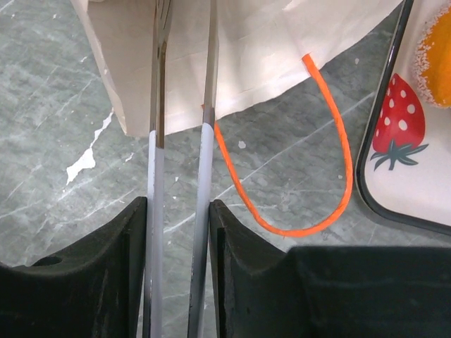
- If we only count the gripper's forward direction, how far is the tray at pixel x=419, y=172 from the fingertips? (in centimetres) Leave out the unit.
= 9.8
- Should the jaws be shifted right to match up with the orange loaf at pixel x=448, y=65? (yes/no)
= Yes.
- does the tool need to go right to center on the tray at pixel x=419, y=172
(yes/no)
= Yes.
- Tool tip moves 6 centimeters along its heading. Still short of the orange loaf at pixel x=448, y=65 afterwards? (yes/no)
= Yes.
